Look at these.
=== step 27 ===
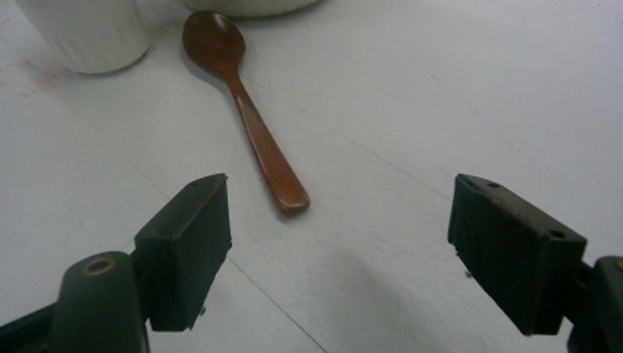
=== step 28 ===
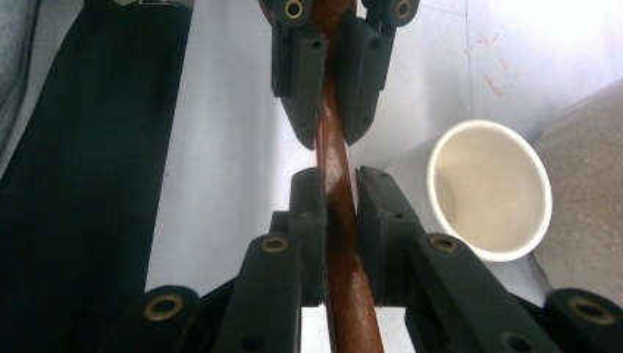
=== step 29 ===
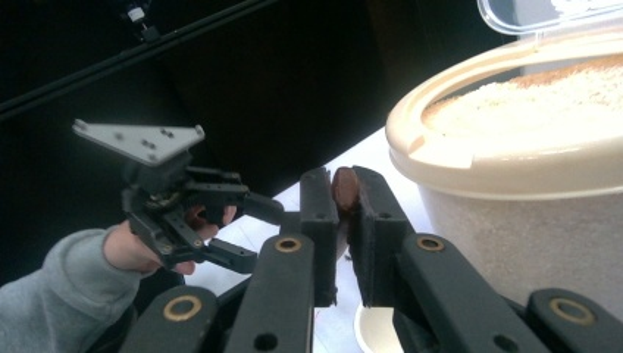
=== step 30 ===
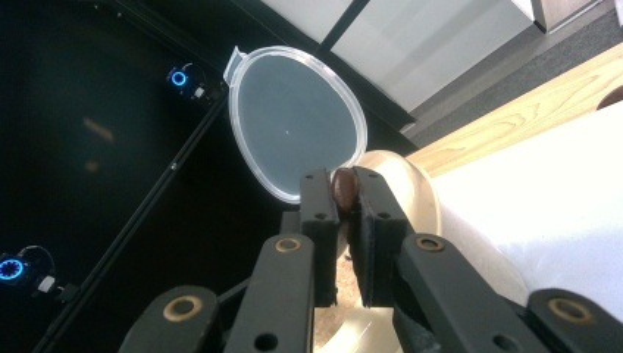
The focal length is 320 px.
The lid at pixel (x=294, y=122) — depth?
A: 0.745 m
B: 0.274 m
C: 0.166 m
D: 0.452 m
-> B: 0.274 m
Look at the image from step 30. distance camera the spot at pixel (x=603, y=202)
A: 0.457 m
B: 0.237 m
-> B: 0.237 m
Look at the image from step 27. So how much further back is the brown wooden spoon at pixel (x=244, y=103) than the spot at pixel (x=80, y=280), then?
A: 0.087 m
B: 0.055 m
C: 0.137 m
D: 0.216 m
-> C: 0.137 m
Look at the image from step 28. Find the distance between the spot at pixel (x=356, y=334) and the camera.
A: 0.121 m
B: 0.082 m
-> B: 0.082 m
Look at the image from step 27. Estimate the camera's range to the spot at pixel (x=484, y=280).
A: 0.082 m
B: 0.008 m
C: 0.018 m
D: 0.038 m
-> A: 0.082 m
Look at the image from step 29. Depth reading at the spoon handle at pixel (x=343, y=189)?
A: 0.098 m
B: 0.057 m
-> A: 0.098 m
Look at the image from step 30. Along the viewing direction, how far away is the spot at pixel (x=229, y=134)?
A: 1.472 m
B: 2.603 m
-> A: 1.472 m
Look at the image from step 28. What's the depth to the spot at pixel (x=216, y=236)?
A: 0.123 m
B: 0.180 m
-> B: 0.180 m
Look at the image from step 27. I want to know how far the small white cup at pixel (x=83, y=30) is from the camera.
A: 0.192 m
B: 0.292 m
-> A: 0.192 m
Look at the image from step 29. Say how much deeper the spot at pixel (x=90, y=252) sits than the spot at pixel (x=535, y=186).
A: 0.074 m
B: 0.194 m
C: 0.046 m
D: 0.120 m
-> B: 0.194 m
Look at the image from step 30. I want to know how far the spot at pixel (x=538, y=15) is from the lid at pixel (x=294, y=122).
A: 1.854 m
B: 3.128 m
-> A: 1.854 m
